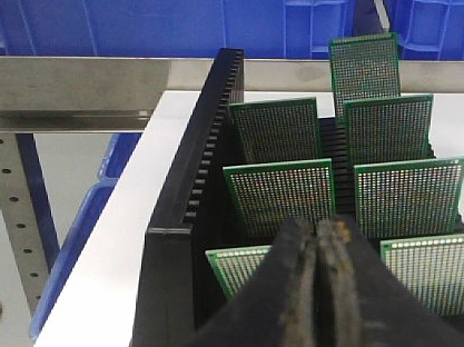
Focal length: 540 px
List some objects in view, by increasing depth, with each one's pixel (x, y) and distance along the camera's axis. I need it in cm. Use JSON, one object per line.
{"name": "green circuit board", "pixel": [233, 268], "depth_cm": 24.9}
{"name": "green circuit board", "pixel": [264, 196], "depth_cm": 31.7}
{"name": "green circuit board", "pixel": [378, 130], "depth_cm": 38.7}
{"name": "green circuit board", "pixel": [277, 130], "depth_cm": 39.3}
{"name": "green circuit board", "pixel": [364, 67], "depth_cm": 47.7}
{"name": "blue plastic crate", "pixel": [94, 202], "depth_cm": 93.3}

